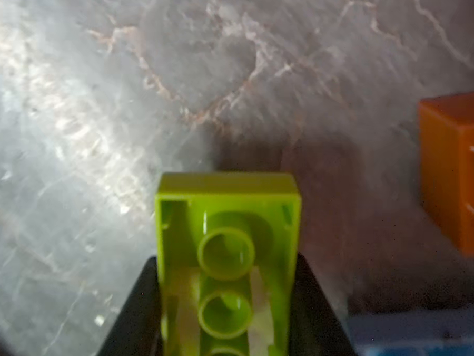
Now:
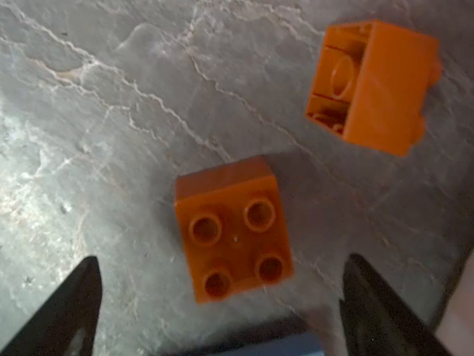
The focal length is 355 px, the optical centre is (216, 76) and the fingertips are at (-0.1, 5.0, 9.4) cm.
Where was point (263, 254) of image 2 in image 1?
out of view
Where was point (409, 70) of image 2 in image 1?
out of view
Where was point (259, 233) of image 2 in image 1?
out of view
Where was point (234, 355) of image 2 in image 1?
[464, 316]
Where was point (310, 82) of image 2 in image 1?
out of view
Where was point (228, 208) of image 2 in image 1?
out of view
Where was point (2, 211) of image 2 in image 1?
[206, 120]
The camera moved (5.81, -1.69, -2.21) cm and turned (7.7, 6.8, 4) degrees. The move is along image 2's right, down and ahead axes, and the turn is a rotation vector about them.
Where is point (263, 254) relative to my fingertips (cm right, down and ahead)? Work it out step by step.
In image 1: out of view, so can't triangulate
Depth by eye ≈ 10.4 cm
Right of the camera ≈ 1.4 cm
Down from the camera ≈ 4.9 cm
Offset = (right, down, depth) - fingertips = (1.4, 4.9, 10.4) - (-0.1, 5.0, 9.4) = (1.5, -0.1, 1.0) cm
If I closed now, would that point be between the fingertips? maybe
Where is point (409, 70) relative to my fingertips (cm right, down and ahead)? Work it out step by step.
In image 1: out of view, so can't triangulate
Depth by eye ≈ 9.5 cm
Right of the camera = (x - centre x) · depth / focal length = (409 - 216) · 9.5 / 355 = 5.2 cm
Down from the camera = (y - centre y) · depth / focal length = (70 - 76) · 9.5 / 355 = -0.2 cm
Offset = (right, down, depth) - fingertips = (5.2, -0.2, 9.5) - (-0.1, 5.0, 9.4) = (5.3, -5.2, 0.1) cm
If I closed now, would that point be between the fingertips? no
